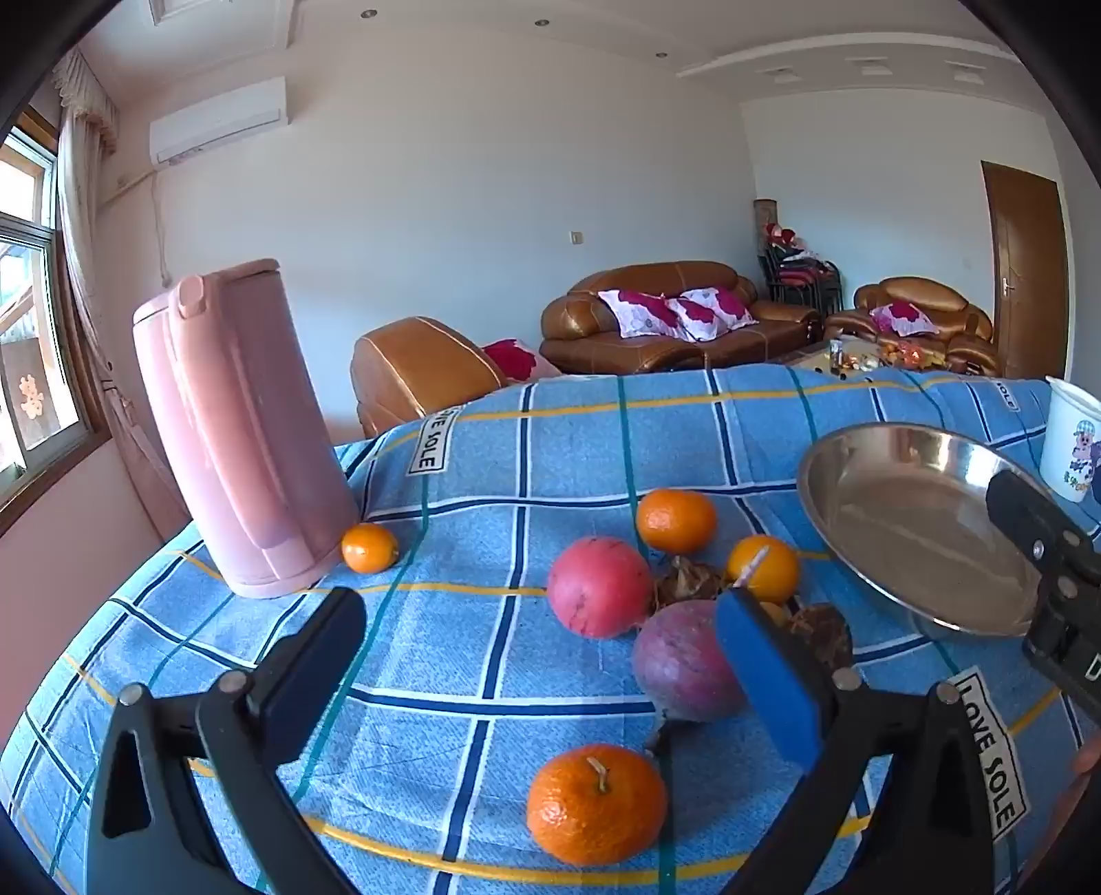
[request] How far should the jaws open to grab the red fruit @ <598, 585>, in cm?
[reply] Around 5.0cm
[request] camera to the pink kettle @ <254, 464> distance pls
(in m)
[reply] Around 0.182m
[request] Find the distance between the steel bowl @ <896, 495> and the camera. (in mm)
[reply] Around 236mm
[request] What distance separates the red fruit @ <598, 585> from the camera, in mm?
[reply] Around 183mm
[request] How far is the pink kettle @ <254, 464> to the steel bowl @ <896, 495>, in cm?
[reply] Around 42.5cm
